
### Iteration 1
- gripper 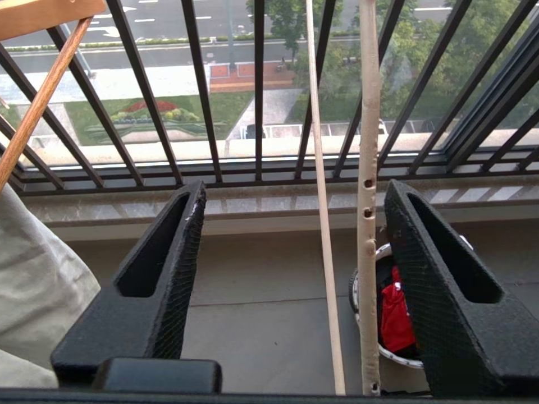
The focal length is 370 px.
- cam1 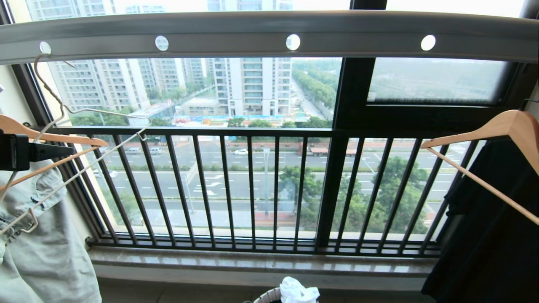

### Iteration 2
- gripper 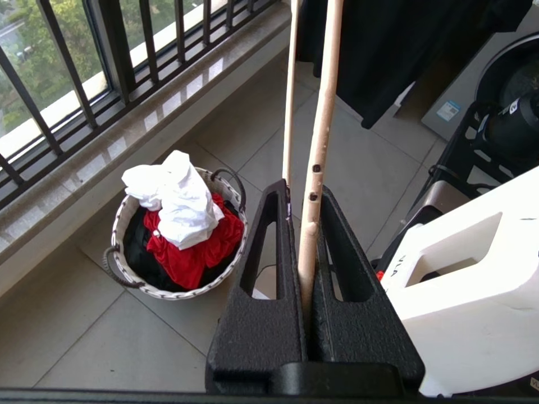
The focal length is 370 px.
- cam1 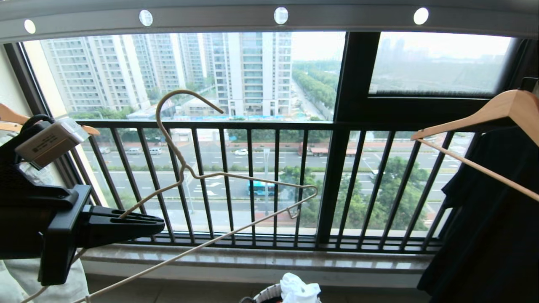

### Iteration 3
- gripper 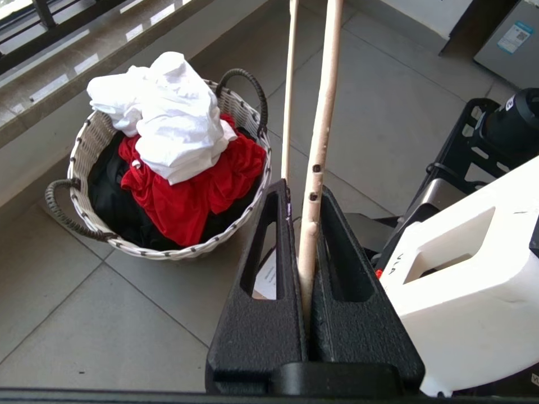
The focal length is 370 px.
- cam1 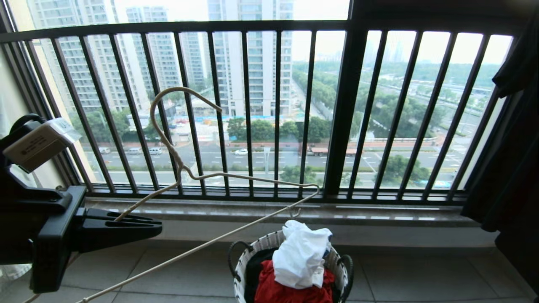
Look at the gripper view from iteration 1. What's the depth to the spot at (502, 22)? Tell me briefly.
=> Somewhere near 77.9 centimeters.
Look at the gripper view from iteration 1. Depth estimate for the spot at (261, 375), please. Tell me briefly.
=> Roughly 129.8 centimeters.
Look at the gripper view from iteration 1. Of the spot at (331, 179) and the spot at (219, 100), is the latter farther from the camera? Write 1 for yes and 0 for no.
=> 0
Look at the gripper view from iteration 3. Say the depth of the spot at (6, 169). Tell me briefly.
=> It's roughly 83.3 centimeters from the lens.
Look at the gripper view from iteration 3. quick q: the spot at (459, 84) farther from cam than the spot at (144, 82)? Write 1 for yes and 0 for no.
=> 1
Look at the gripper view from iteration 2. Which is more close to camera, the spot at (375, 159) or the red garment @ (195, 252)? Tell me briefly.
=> Closer: the red garment @ (195, 252)
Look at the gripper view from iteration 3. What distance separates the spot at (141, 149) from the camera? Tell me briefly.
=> I'd say 62.0 centimeters.
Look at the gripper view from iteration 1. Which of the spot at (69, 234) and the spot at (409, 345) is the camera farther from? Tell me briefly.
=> Probably the spot at (69, 234).
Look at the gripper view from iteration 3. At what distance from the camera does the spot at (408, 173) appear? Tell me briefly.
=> Close to 123.1 centimeters.
